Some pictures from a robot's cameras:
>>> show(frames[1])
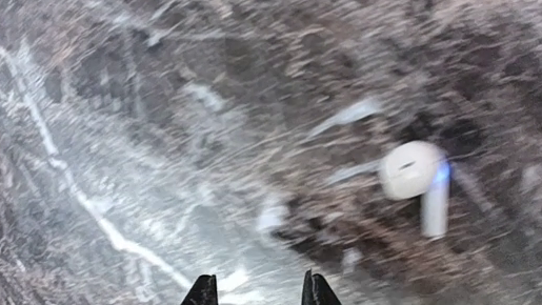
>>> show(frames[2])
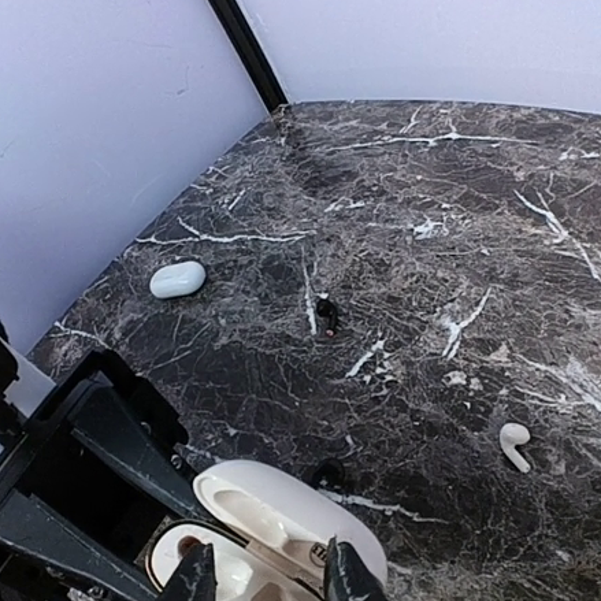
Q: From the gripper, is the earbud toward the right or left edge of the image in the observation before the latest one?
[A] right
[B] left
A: A
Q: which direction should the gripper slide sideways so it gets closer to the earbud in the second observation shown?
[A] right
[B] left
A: A
